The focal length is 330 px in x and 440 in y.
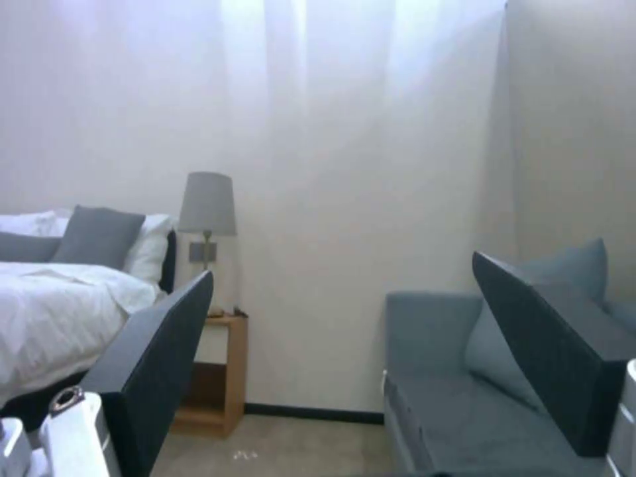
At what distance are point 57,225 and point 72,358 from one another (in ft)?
3.488

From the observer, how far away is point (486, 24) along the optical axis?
2.005 meters

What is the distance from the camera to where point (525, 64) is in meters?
1.793

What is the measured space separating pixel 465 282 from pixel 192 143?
1812 mm

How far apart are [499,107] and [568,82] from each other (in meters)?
0.529

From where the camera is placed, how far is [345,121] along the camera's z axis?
2035 millimetres

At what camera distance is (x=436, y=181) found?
1.980m

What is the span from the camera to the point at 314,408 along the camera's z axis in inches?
76.14

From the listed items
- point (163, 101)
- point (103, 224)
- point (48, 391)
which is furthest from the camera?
point (163, 101)

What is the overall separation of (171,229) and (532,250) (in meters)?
2.091

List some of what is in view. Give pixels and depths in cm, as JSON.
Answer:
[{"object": "bedside lamp", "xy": [207, 206], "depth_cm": 173.8}]

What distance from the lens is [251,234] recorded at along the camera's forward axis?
2.045 m

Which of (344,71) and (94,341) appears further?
(344,71)

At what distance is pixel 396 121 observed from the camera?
6.608 ft

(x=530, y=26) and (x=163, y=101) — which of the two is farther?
(x=163, y=101)

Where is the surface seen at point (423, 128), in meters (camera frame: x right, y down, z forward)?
(0.648, -0.492, 2.002)

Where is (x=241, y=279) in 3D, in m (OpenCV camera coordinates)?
(-0.473, 0.207, 2.027)

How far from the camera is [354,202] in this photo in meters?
2.010
